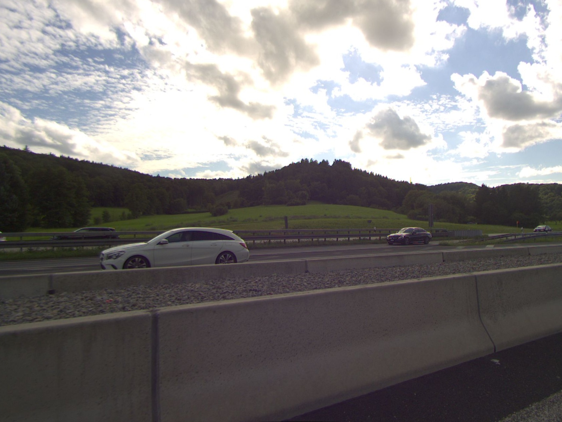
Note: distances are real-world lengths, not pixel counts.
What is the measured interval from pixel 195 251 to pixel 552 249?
34.9 feet

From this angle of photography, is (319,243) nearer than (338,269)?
No

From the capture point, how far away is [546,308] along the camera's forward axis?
4.50 m

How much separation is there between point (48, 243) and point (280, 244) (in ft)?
45.6

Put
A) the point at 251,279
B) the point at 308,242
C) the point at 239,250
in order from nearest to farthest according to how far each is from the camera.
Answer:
1. the point at 251,279
2. the point at 239,250
3. the point at 308,242

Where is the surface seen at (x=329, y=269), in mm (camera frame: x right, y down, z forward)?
(782, 905, 5525)

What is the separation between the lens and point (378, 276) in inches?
196

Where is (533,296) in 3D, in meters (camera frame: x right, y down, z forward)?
(3.42, 1.11, 4.47)

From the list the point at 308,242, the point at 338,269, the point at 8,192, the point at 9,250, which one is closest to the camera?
the point at 338,269

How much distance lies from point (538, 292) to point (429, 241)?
2522cm

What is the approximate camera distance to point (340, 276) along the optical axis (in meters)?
4.85

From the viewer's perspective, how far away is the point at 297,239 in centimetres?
2740

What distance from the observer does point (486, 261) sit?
656 cm

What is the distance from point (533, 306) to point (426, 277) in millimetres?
1395

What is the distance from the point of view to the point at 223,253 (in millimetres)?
11607

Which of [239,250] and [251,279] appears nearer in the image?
[251,279]

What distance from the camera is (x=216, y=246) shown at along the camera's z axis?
452 inches

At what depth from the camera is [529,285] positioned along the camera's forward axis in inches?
177

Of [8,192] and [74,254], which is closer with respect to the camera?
[74,254]

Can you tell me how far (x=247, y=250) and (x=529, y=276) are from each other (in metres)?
8.76

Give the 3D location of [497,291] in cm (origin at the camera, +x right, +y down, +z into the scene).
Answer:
(265, 95, 406)

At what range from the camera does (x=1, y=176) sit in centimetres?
6774

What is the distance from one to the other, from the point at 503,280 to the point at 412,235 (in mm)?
26133
